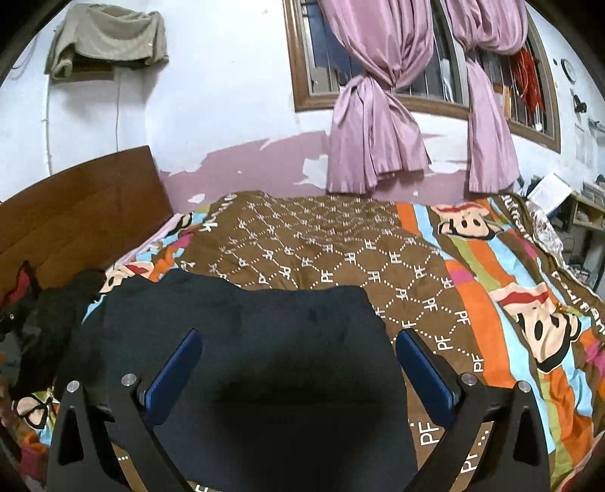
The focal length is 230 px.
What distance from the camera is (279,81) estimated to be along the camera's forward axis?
0.853 metres

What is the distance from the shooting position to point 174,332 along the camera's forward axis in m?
0.247

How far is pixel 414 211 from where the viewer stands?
32.37 inches

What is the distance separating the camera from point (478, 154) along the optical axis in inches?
31.11

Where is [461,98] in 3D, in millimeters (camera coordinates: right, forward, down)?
(828, 733, -833)

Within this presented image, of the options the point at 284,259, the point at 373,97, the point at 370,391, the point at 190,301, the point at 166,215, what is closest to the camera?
the point at 370,391

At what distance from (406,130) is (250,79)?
779 millimetres

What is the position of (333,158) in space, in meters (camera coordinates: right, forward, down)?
(0.160, 0.981, -0.480)

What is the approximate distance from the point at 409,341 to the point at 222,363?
20.0 centimetres

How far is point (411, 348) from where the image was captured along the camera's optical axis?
92 millimetres

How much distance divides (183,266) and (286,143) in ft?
2.452

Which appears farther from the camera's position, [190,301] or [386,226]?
[386,226]

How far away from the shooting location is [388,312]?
40.1cm

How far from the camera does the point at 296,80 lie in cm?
83.9

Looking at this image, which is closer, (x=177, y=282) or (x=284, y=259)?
(x=177, y=282)

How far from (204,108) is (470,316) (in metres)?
1.355

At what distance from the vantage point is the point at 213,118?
0.976 metres
